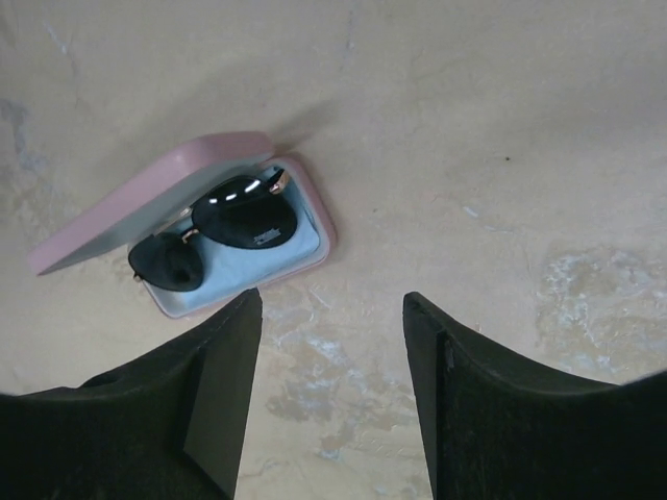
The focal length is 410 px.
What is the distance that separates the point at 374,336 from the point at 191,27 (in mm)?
223

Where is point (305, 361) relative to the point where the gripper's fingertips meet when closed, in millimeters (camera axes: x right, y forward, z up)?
(-24, 152, -63)

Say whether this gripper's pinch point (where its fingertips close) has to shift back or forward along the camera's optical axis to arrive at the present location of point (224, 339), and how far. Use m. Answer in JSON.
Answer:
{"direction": "back", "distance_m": 0.051}

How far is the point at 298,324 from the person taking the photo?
291mm

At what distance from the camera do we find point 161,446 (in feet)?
0.208

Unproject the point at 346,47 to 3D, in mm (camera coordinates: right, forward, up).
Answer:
(3, 215, 110)

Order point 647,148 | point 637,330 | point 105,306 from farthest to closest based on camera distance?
point 105,306 → point 637,330 → point 647,148

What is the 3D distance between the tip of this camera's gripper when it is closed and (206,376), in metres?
0.071

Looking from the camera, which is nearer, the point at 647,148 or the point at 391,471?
the point at 647,148

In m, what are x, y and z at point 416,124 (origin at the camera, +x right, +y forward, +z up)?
(0.040, 0.217, 0.069)

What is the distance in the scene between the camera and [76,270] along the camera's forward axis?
1.175ft

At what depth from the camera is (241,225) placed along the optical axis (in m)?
0.251

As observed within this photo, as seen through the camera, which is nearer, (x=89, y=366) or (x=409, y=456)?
(x=409, y=456)

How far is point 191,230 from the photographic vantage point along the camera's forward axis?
0.262 m

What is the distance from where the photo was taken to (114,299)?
35.4 centimetres

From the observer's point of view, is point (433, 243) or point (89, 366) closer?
point (433, 243)

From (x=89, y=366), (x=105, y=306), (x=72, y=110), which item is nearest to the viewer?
(x=72, y=110)

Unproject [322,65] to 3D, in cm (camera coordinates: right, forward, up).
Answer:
(-1.0, 22.3, 10.4)

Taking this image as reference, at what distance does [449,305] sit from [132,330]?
27.6 cm

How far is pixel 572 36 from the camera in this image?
18.0 cm

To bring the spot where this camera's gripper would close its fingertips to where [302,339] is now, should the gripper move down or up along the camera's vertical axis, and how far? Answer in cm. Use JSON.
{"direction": "down", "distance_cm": 4.4}

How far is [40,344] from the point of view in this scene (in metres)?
0.423

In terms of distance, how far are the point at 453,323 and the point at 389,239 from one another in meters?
0.139

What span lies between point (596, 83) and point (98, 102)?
0.306 meters

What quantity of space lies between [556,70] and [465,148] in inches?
2.06

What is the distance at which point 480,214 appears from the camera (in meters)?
0.221

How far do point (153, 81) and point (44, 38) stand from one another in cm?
9.6
